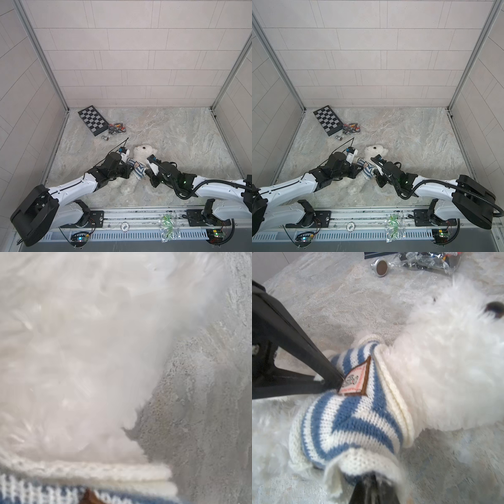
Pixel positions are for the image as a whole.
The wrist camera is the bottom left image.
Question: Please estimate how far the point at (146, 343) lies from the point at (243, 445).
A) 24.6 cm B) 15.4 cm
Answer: A)

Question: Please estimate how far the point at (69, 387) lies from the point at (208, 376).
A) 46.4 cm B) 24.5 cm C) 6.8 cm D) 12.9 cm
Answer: B)

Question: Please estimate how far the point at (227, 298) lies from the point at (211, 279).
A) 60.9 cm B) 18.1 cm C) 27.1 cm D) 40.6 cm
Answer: C)

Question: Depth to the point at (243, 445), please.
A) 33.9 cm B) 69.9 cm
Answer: A)

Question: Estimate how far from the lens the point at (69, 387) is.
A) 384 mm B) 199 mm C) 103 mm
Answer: C)

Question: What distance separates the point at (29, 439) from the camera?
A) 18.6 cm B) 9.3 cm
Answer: B)

